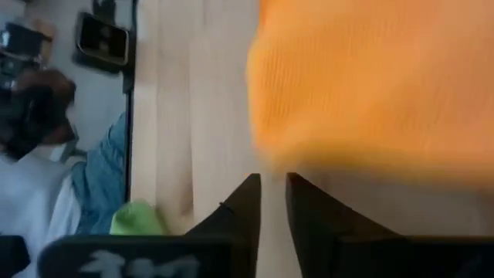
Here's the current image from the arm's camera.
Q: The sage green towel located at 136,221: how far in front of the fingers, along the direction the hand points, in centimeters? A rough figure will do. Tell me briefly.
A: That'd be 4 centimeters.
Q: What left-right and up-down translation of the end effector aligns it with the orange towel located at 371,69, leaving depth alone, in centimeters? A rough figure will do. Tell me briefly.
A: It needs 4 centimeters to the right and 5 centimeters up.
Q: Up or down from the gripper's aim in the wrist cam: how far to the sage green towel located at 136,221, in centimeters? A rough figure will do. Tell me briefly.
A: Looks like 6 centimeters down.
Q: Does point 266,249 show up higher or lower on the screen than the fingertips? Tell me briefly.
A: Point 266,249 is lower in the photo.
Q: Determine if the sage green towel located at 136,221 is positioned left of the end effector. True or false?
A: True.
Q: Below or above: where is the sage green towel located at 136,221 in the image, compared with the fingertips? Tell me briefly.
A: The sage green towel located at 136,221 appears below the fingertips in the image.
